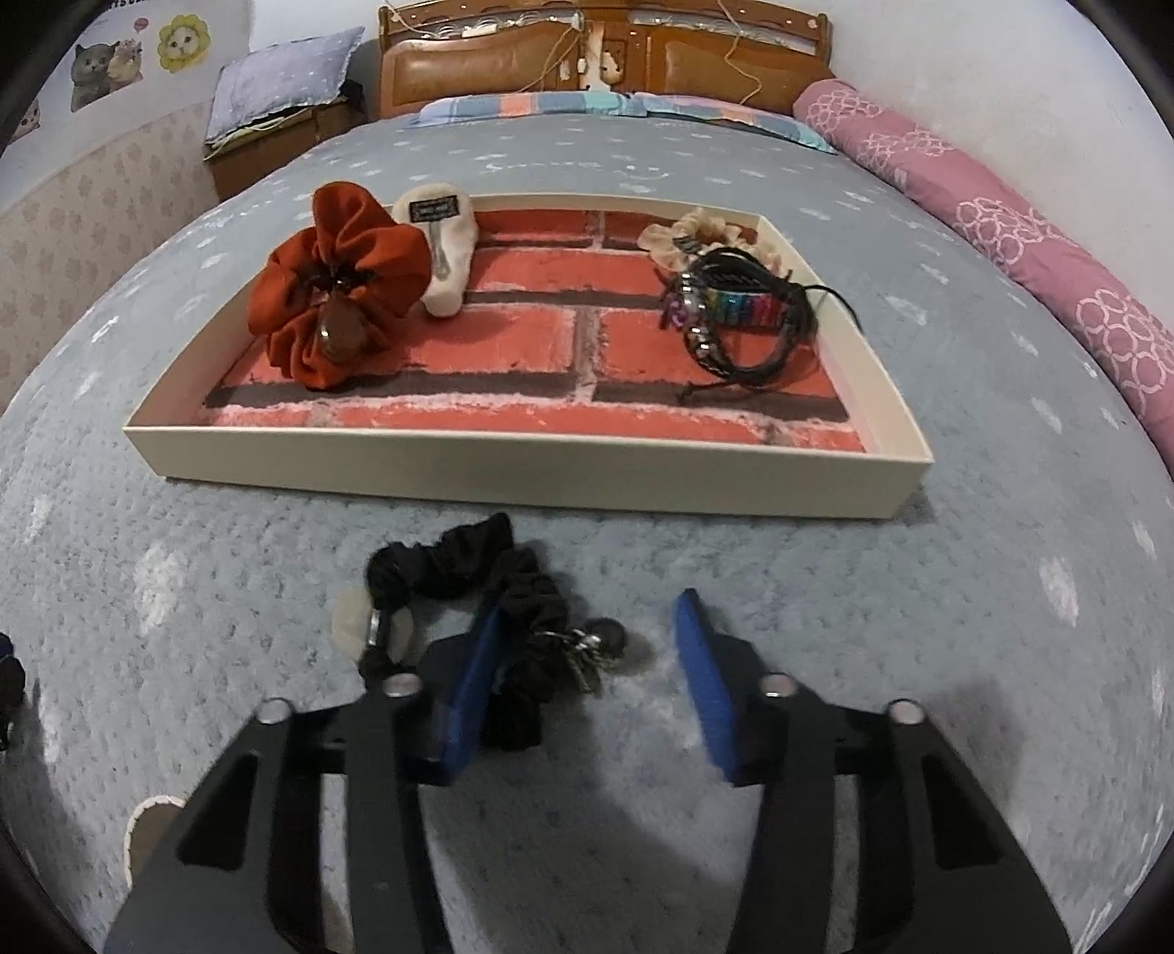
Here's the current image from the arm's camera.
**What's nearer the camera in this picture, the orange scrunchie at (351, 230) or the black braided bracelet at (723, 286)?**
The orange scrunchie.

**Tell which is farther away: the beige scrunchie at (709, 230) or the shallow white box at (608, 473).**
The beige scrunchie.

